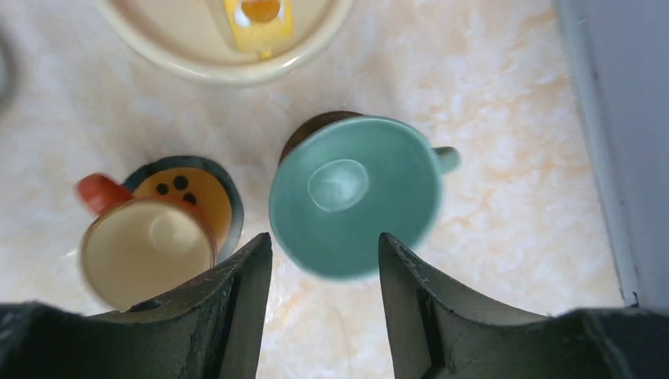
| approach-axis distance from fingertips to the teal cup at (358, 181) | 78 millimetres |
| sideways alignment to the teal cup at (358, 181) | Right: 21 millimetres |
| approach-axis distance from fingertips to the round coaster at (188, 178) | 72 millimetres |
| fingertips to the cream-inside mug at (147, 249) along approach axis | 10 millimetres |
